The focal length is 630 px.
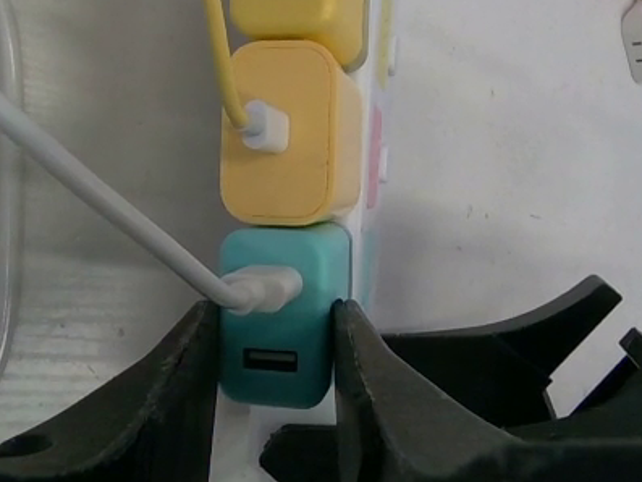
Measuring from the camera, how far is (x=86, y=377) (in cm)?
20.8

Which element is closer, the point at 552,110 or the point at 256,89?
the point at 256,89

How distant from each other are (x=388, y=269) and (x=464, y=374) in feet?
0.201

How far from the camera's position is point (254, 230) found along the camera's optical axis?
0.144 meters

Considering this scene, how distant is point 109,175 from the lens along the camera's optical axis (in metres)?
0.206

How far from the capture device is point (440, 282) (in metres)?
0.320

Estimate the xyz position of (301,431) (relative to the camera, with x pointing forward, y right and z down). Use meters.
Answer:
(0.182, -0.006, 0.054)

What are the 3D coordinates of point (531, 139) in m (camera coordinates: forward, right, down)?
(0.360, 0.121, -0.058)

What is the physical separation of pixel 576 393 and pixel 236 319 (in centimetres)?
34.6

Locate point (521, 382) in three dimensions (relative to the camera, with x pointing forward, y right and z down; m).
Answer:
(0.252, 0.079, 0.056)

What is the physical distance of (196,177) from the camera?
22.7cm

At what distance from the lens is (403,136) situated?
0.960 ft

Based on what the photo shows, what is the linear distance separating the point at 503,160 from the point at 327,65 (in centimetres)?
23.1

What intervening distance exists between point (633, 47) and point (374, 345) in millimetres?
400

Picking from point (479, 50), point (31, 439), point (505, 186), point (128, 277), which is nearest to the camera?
point (31, 439)

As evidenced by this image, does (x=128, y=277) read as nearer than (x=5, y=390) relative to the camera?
No

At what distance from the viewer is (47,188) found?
19.4cm

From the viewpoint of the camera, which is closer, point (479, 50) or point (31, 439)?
point (31, 439)

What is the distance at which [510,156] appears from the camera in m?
0.349

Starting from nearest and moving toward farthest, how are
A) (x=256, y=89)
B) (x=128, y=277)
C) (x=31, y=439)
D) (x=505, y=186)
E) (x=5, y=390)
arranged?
(x=31, y=439)
(x=256, y=89)
(x=5, y=390)
(x=128, y=277)
(x=505, y=186)

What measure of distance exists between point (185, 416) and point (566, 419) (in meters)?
0.115

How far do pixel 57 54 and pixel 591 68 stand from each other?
0.331 meters

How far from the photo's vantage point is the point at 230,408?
0.808 ft
